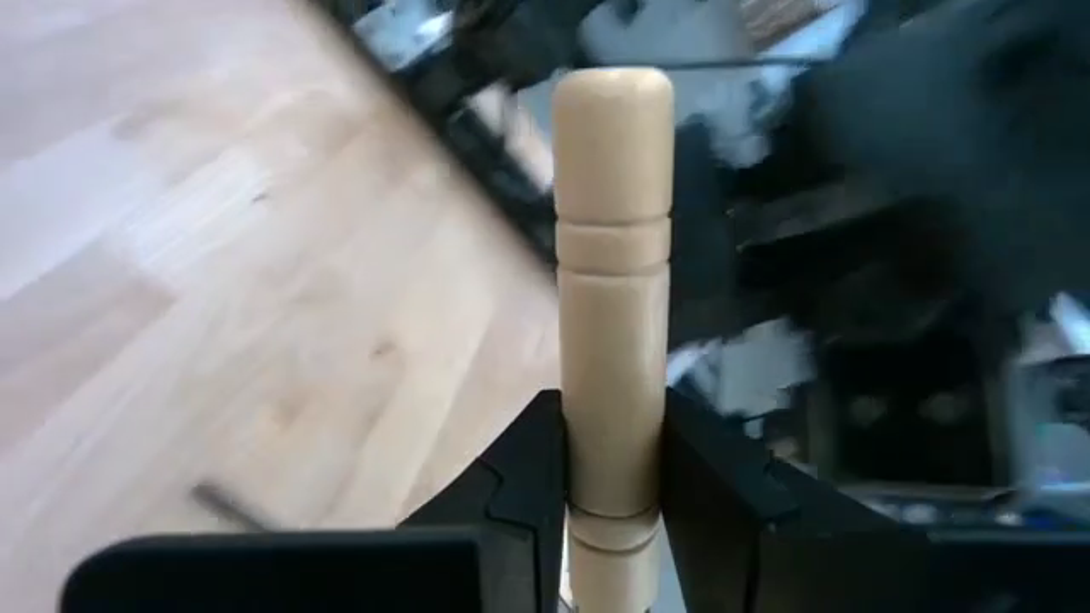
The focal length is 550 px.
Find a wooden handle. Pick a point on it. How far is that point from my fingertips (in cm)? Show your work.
Where the fingertips would meet: at (600, 408), depth ≈ 11.0 cm
Wooden handle: at (610, 103), depth ≈ 7.5 cm
Ahead = object depth - fingertip depth = 7.5 - 11.0 = -3.5 cm
Right of the fingertips ≈ -0.2 cm
Down from the fingertips ≈ -4.8 cm
Straight-line distance = √(ahead² + right² + down²) = √((-3.5)² + (-0.2)² + (-4.8)²) = 5.9 cm
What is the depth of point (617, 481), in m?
0.091
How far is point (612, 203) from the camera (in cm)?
7.9
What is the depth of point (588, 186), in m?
0.079
